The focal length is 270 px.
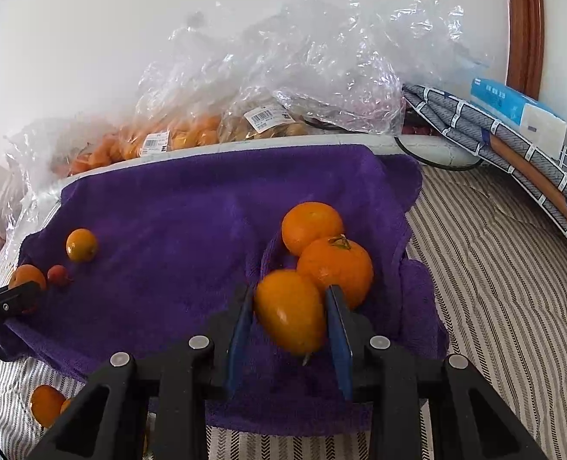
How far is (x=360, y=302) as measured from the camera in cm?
13.3

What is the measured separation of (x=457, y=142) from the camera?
0.222 m

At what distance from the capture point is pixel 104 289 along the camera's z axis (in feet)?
0.583

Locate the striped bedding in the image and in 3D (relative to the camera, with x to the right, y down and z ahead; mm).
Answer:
(499, 319), at (142, 60, 125)

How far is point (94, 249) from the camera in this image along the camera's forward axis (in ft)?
0.655

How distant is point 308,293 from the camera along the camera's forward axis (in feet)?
0.358

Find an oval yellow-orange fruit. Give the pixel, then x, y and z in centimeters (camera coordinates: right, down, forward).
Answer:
(289, 310), at (0.3, 3.2, 10.4)

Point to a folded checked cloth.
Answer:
[543,173]

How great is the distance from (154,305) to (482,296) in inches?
8.97

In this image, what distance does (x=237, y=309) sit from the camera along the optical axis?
0.326ft

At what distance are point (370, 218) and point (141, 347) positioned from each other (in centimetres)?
17.9

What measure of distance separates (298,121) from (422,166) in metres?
0.157

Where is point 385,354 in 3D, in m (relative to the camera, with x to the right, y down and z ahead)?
(0.031, 0.039, 0.072)

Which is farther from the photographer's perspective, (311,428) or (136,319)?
(136,319)

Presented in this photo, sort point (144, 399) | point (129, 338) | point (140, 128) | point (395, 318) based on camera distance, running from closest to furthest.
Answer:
point (144, 399), point (395, 318), point (129, 338), point (140, 128)

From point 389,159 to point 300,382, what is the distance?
0.193m

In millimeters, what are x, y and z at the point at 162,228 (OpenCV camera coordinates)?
(-107, -1, 220)

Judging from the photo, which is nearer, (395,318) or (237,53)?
(395,318)

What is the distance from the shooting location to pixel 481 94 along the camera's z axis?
268 millimetres

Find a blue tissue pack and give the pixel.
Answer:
(515, 113)

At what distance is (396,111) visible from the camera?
218 mm
